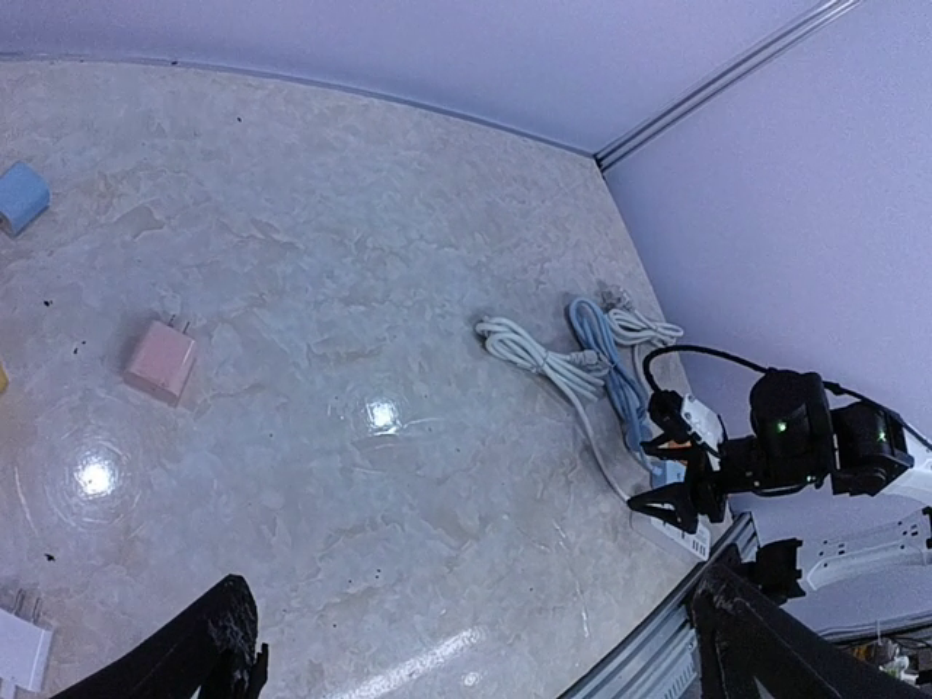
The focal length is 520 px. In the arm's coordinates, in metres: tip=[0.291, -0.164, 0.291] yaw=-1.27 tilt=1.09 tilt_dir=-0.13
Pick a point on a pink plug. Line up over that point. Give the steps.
Pink plug: pixel (163, 357)
Where the gripper would land: (211, 586)
Gap right in the picture: about -0.060 m
Gap up in the picture: about 0.142 m
Picture right, in the arm's axes = (cos(yaw), sin(yaw)) = (cos(-1.27), sin(-1.27)) = (0.296, -0.955)
Picture up, in the arm's axes = (-sin(yaw), cos(yaw)) = (0.955, 0.296)
Move = gap right * picture right + gap up * picture up = -0.060 * (0.296, -0.955) + 0.142 * (0.955, 0.296) = (0.118, 0.099) m
Target = tip + move = (0.291, -0.164) + (0.118, 0.099) = (0.409, -0.065) m
Length of the move = sqrt(0.118^2 + 0.099^2) = 0.154 m
Lined up before moving (within 0.02 m)? 0.154 >= 0.02, so no
